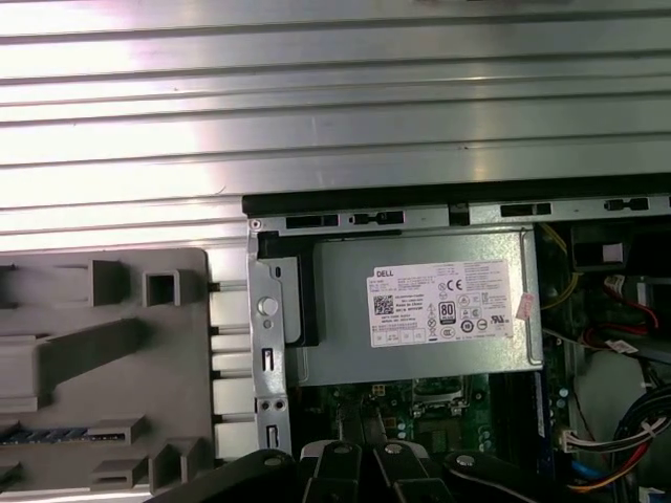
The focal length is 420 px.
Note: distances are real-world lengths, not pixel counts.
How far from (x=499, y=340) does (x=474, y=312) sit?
0.020 meters

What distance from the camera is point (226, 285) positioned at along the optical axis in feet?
1.243

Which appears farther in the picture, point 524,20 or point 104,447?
point 524,20

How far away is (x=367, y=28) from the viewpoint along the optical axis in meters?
0.389

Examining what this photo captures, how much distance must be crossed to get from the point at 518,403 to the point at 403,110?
284 mm

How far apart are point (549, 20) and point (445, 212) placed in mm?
310

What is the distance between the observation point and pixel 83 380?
0.366m

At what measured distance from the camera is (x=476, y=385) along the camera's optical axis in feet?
1.193

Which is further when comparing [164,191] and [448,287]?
[164,191]

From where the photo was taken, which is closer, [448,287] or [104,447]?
[448,287]

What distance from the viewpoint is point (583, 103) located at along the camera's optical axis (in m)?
0.392

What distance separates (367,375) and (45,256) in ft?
1.056

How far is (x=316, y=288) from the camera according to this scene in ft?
0.725

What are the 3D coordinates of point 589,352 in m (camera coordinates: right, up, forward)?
(0.231, -0.087, 0.373)

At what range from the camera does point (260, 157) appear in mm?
383

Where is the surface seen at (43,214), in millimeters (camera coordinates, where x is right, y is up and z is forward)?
(-269, 39, 377)

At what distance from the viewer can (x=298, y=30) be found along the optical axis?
388mm

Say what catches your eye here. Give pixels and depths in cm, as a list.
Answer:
- fixture (95, 357): 30.1 cm
- grey power supply (419, 304): 22.3 cm
